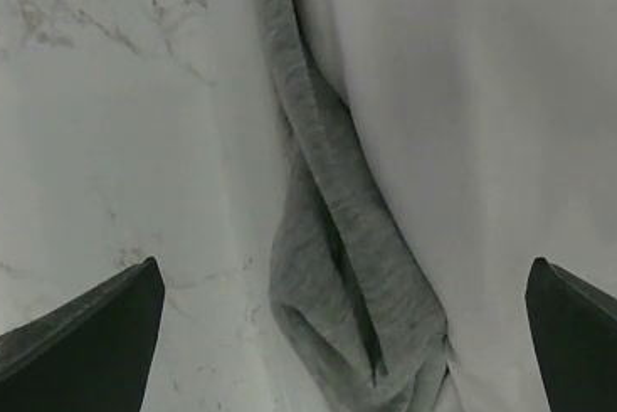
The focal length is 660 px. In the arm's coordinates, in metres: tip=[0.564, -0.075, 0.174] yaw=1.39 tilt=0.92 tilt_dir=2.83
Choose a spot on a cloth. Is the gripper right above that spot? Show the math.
Cloth: pixel (355, 305)
Going straight down, the gripper lands at: (324, 270)
Gap right in the picture ≈ 0.009 m
Gap up in the picture ≈ -0.011 m
Picture right, in the arm's axes = (cos(yaw), sin(yaw)) = (cos(1.39), sin(1.39)) = (0.180, 0.984)
Picture up, in the arm's axes = (-sin(yaw), cos(yaw)) = (-0.984, 0.180)
Move = gap right × picture right + gap up × picture up = 0.009 × (0.180, 0.984) + (-0.011) × (-0.984, 0.180) = (0.012, 0.007) m
Goal = tip + move = (0.564, -0.075) + (0.012, 0.007) = (0.576, -0.068) m
Length of the move = √(0.012² + 0.007²) = 0.014 m
Lined up (within 0.02 m)? 0.014 < 0.02, so yes
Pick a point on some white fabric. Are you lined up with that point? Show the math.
White fabric: pixel (597, 2)
Going straight down, the gripper lands at: (324, 270)
Gap right in the picture ≈ 0.069 m
Gap up in the picture ≈ 0.069 m
Picture right, in the arm's axes = (cos(yaw), sin(yaw)) = (cos(1.39), sin(1.39)) = (0.180, 0.984)
Picture up, in the arm's axes = (-sin(yaw), cos(yaw)) = (-0.984, 0.180)
Move = gap right × picture right + gap up × picture up = 0.069 × (0.180, 0.984) + 0.069 × (-0.984, 0.180) = (-0.055, 0.080) m
Goal = tip + move = (0.564, -0.075) + (-0.055, 0.080) = (0.509, 0.005) m
Length of the move = √((-0.055)² + 0.080²) = 0.097 m
Lined up (within 0.02 m)? 0.097 ≥ 0.02, so no
